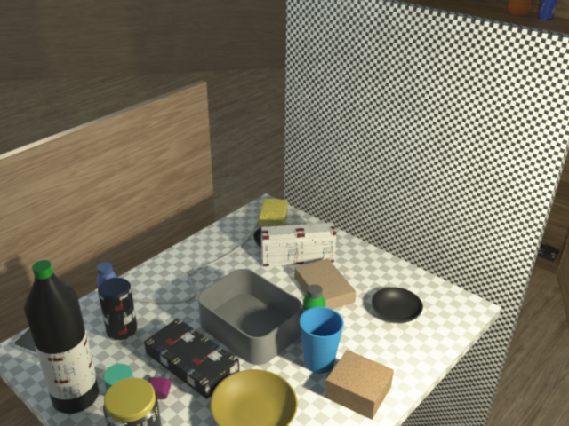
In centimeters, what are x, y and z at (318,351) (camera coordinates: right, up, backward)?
(6.4, -26.1, -116.0)

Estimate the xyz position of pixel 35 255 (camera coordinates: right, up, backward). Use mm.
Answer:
(-631, -107, -1526)

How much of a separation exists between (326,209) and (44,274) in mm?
941

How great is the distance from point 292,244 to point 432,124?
1.378 ft

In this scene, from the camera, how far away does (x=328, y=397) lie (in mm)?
1147

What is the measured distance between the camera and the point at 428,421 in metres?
1.83

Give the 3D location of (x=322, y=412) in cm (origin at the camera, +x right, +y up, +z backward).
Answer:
(6.9, -36.4, -112.7)

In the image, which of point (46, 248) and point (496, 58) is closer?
point (496, 58)

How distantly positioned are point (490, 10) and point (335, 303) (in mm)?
1599

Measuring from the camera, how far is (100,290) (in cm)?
121.1

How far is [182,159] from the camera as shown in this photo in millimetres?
1797

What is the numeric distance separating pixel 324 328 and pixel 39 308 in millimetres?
539

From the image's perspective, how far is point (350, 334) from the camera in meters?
1.29

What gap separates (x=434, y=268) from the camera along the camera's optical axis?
1578 millimetres

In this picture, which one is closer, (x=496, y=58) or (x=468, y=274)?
(x=496, y=58)

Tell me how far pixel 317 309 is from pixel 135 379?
0.37 meters

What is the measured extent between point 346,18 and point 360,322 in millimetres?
699

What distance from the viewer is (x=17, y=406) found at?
1.67m

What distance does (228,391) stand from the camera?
1140 mm

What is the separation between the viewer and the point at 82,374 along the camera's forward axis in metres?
1.08

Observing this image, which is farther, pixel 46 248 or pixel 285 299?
pixel 46 248
